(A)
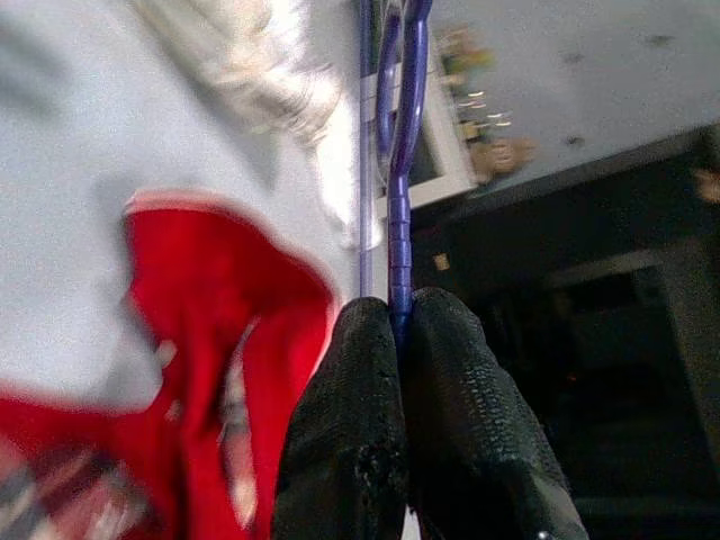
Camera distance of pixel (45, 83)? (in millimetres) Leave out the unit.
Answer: 255
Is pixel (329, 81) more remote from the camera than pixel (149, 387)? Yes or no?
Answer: Yes
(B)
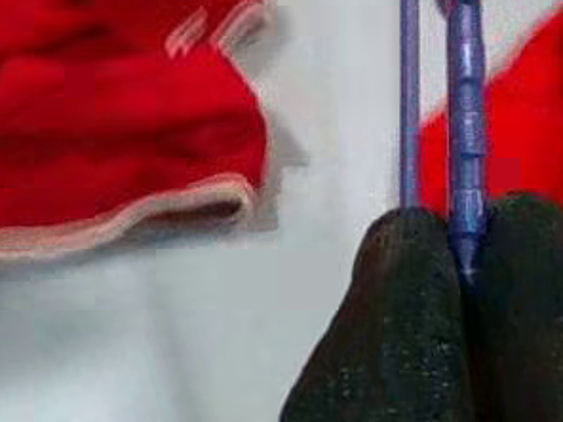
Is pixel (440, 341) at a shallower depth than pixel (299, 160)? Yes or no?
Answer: Yes
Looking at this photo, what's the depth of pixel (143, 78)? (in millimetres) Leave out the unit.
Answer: 288
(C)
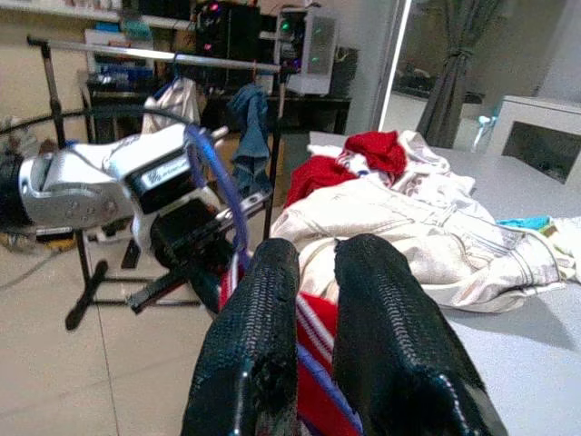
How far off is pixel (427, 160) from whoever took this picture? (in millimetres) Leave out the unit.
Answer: 920
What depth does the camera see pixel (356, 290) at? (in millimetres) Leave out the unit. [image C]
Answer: 78
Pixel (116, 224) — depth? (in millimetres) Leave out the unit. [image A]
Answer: 274
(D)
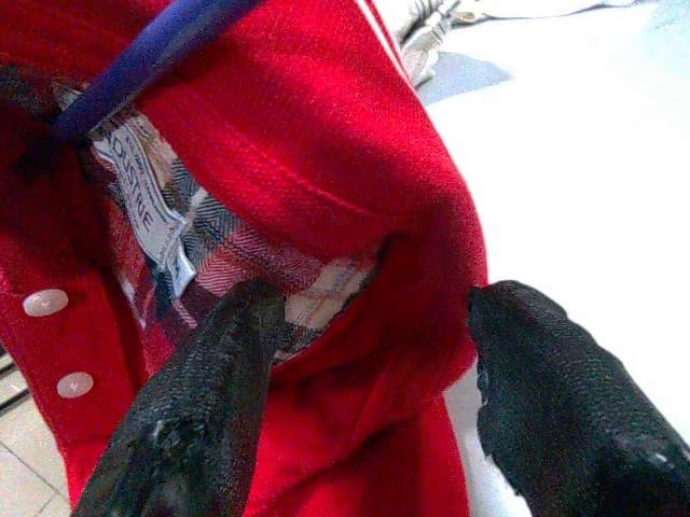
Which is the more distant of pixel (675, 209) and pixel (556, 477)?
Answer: pixel (675, 209)
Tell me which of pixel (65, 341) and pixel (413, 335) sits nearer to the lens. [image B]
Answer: pixel (413, 335)
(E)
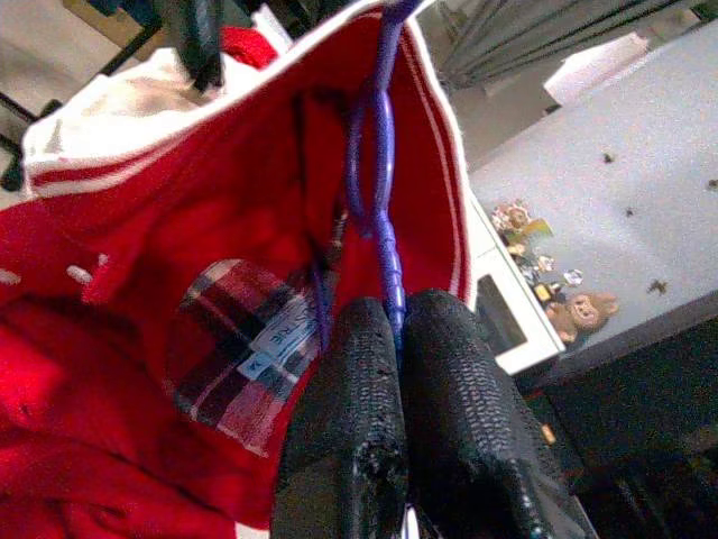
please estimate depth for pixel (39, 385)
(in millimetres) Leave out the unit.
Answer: 188
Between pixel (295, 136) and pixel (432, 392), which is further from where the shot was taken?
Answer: pixel (295, 136)
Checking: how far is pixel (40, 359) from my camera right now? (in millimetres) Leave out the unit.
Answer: 195
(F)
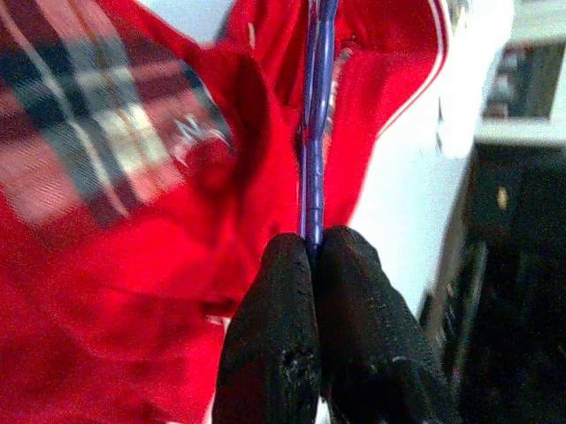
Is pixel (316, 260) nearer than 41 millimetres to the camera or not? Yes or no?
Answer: No
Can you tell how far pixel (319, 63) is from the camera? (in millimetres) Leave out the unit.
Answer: 93
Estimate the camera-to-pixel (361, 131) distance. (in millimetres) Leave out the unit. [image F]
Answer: 253
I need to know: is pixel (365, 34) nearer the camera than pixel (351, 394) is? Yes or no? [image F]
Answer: No
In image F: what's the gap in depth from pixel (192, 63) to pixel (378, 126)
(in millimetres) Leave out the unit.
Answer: 79
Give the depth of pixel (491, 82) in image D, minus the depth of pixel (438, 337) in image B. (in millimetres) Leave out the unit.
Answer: 289
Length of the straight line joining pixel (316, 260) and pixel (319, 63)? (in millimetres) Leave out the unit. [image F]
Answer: 51
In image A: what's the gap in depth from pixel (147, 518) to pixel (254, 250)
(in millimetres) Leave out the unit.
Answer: 120
